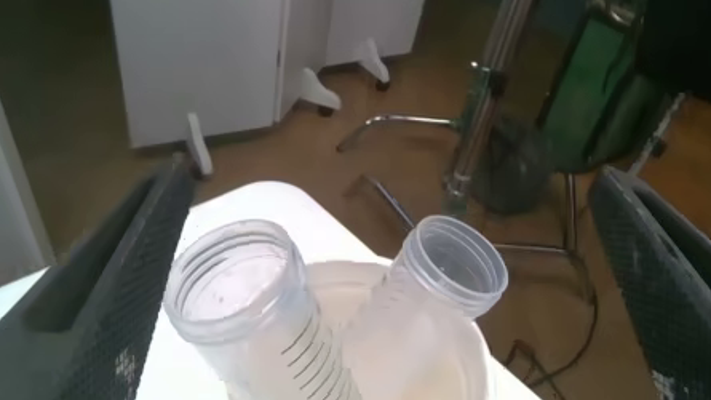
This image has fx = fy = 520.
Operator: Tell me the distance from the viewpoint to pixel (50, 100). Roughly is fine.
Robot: around 1.5 metres
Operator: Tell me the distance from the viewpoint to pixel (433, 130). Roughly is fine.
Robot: around 1.7 metres
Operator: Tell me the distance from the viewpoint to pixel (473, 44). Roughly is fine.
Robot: around 2.3 metres
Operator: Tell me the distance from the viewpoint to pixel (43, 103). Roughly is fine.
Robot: around 1.5 metres
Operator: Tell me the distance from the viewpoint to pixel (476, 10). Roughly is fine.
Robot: around 2.5 metres
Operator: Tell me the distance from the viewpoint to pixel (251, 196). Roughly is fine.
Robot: around 0.3 metres
